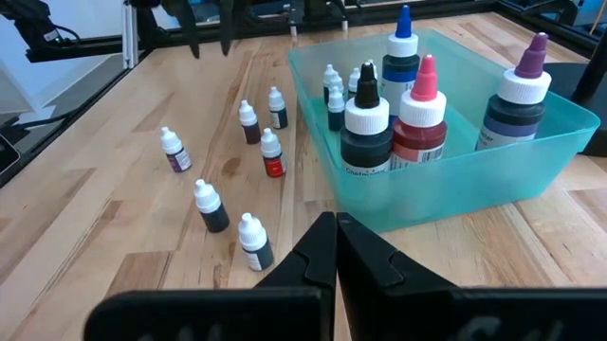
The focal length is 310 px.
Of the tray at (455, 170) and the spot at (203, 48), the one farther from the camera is the spot at (203, 48).
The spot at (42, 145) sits 38.2 centimetres from the camera.
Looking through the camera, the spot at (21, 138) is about 36.7 centimetres away.
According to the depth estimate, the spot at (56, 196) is 30.5 centimetres from the camera.
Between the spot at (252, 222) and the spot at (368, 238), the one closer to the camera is the spot at (368, 238).
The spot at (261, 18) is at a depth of 64.0 centimetres.
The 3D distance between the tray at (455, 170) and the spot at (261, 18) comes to 58.1 centimetres.
